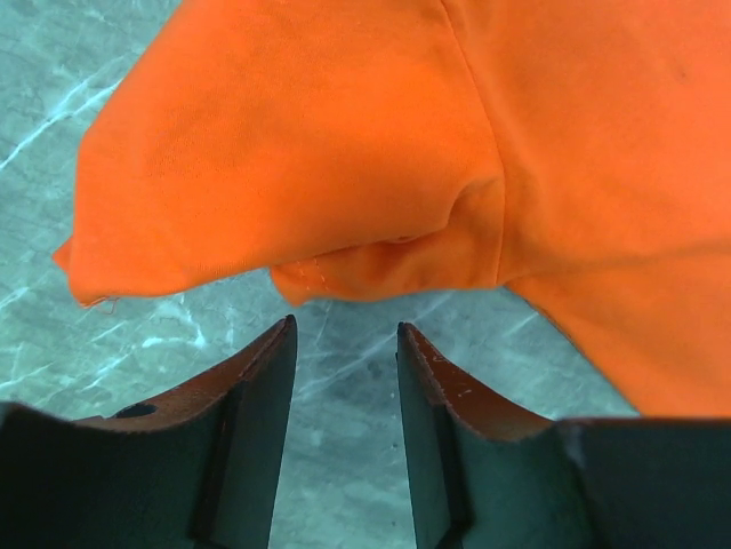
Lining my fingers up with the orange cloth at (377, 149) takes a sideways move of 0.010 metres to the right.
Along the gripper's pointing direction, the orange cloth lies ahead of the fingertips by 0.034 metres.
